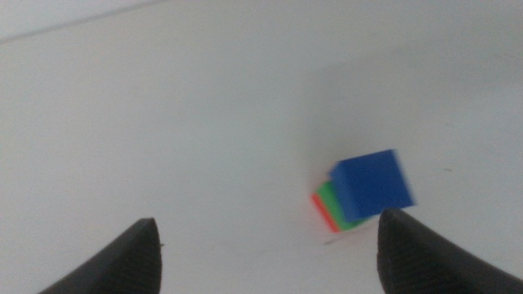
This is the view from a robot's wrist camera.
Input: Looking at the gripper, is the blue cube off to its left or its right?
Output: right
